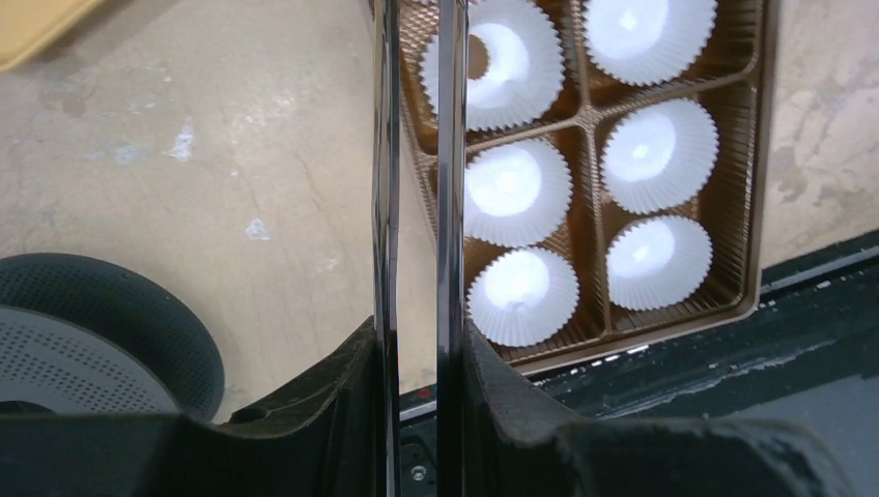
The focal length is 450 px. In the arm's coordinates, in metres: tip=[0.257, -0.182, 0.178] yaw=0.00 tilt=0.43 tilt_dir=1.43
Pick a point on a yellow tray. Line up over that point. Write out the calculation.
Yellow tray: pixel (34, 20)
Spot straight below the gripper: (416, 185)
Error right in the picture: about -0.199 m
Error up in the picture: about 0.097 m
Picture right, in the arm's axes = (cos(yaw), sin(yaw)) = (cos(0.00), sin(0.00)) = (1.000, 0.000)
Picture up, in the arm's axes = (-sin(yaw), cos(yaw)) = (0.000, 1.000)
Move = error right * picture right + error up * picture up = -0.199 * (1.000, 0.000) + 0.097 * (0.000, 1.000) = (-0.199, 0.097) m
Goal = tip + move = (0.257, -0.182) + (-0.199, 0.097) = (0.058, -0.085) m
Length of the move = sqrt((-0.199)^2 + 0.097^2) = 0.221 m
Lined up before the move (within 0.02 m)? 0.221 >= 0.02, so no
